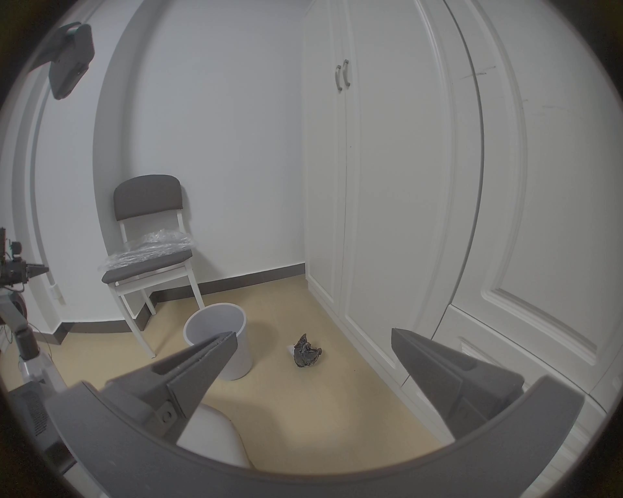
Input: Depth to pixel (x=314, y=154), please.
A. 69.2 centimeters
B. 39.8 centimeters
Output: A. 69.2 centimeters
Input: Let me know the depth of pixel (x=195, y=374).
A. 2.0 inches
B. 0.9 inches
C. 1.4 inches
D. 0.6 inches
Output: A. 2.0 inches
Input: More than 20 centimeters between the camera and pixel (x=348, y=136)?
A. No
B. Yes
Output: B. Yes
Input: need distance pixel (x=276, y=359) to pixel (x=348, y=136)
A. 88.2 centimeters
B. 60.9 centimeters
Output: A. 88.2 centimeters
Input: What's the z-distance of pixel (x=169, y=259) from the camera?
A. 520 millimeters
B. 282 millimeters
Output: A. 520 millimeters
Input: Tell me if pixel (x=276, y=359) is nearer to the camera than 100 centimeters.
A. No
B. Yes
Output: B. Yes
